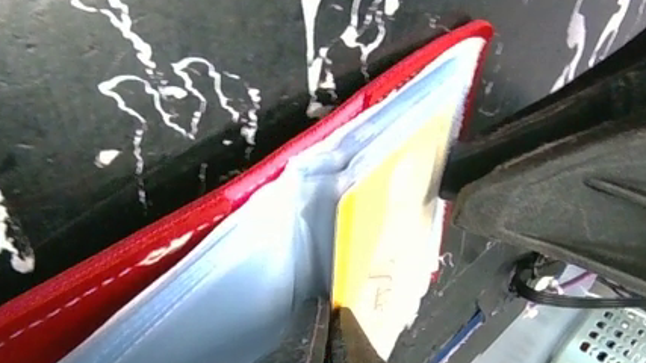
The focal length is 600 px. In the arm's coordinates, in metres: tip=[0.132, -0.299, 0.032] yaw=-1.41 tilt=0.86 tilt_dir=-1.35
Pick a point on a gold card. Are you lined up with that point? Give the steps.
Gold card: pixel (385, 215)
Where the gripper would land if lowered straight down: (282, 284)
Gap right in the picture ~ 0.024 m
Gap up in the picture ~ 0.015 m
Picture right, in the arm's axes = (cos(yaw), sin(yaw)) = (cos(-1.41), sin(-1.41)) = (0.160, -0.987)
Picture up, in the arm's axes = (-sin(yaw), cos(yaw)) = (0.987, 0.160)
Move = gap right * picture right + gap up * picture up = 0.024 * (0.160, -0.987) + 0.015 * (0.987, 0.160) = (0.019, -0.021) m
Target = tip + move = (0.132, -0.299) + (0.019, -0.021) = (0.151, -0.320) m
Distance to move = sqrt(0.019**2 + (-0.021)**2) = 0.028 m
Lined up (within 0.02 m)? 0.028 >= 0.02, so no
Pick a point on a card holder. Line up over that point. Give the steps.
Card holder: pixel (91, 313)
Where the gripper would land if lowered straight down: (282, 284)
Gap right in the picture ~ -0.048 m
Gap up in the picture ~ 0.041 m, after correcting for the viewing angle (in raw pixels, the point is below the landing spot)
Picture right, in the arm's axes = (cos(yaw), sin(yaw)) = (cos(-1.41), sin(-1.41)) = (0.160, -0.987)
Picture up, in the arm's axes = (-sin(yaw), cos(yaw)) = (0.987, 0.160)
Move = gap right * picture right + gap up * picture up = -0.048 * (0.160, -0.987) + 0.041 * (0.987, 0.160) = (0.033, 0.054) m
Target = tip + move = (0.132, -0.299) + (0.033, 0.054) = (0.165, -0.245) m
Distance to move = sqrt(0.033**2 + 0.054**2) = 0.063 m
Lined up before moving (within 0.02 m)? 0.063 >= 0.02, so no
